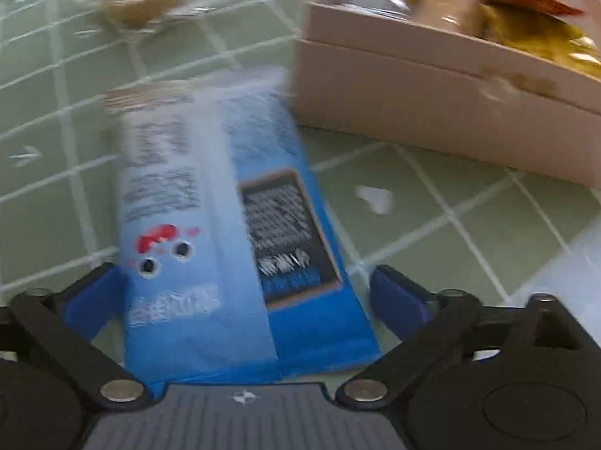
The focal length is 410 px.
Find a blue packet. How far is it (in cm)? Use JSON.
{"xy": [240, 293], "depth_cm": 13.2}
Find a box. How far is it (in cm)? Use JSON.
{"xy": [384, 78], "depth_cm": 16.5}
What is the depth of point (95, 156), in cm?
19.8
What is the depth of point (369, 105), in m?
0.180
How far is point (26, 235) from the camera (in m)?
0.173
